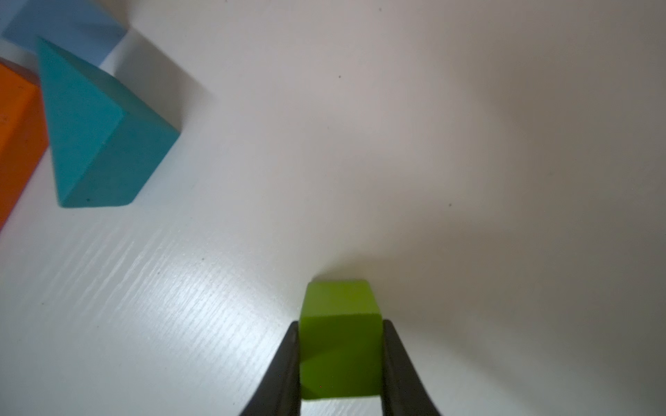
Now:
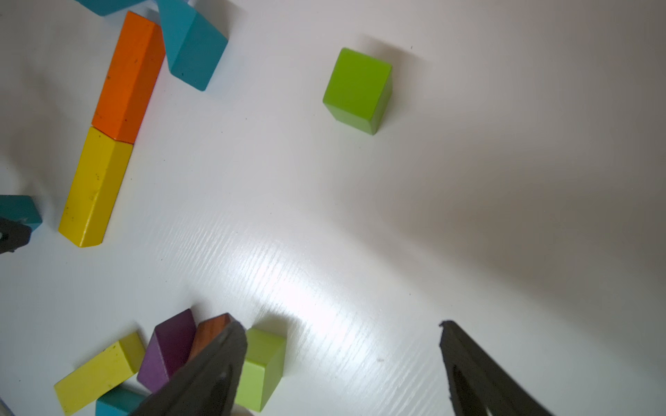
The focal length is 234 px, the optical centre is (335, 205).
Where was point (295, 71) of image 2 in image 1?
[287, 206]
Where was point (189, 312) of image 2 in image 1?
out of view
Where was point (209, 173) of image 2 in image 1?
[130, 338]
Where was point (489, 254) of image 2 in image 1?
out of view
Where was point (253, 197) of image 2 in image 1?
[207, 381]
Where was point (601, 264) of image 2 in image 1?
out of view
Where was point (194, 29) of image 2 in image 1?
[117, 134]
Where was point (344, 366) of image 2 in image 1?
out of view
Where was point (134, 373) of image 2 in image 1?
out of view
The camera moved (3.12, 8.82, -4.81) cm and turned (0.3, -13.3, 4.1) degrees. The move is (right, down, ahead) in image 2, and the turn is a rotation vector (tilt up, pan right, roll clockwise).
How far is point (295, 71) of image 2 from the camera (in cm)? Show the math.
Same point in image 1: (287, 206)
Lens distortion: small, but non-square pixels can throw off triangulation
Estimated depth ~ 16.3 cm
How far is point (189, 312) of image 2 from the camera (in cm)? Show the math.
Same point in image 1: out of view, so can't triangulate
Estimated depth ~ 18.1 cm
